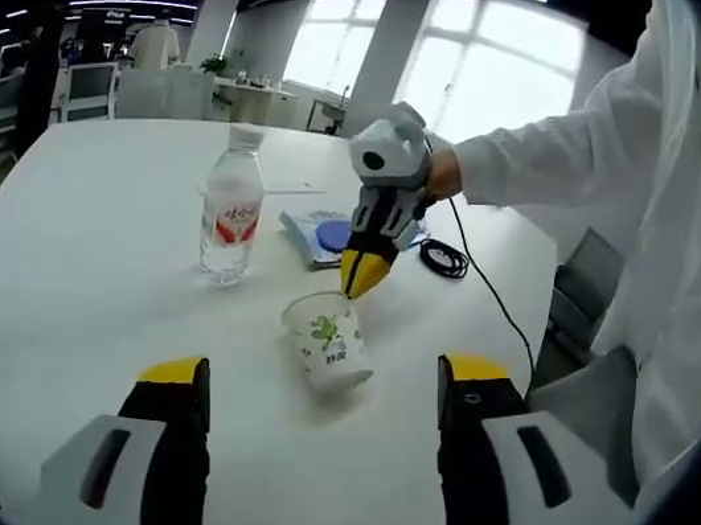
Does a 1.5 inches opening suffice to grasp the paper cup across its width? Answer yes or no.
No
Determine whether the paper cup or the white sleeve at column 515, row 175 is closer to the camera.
paper cup
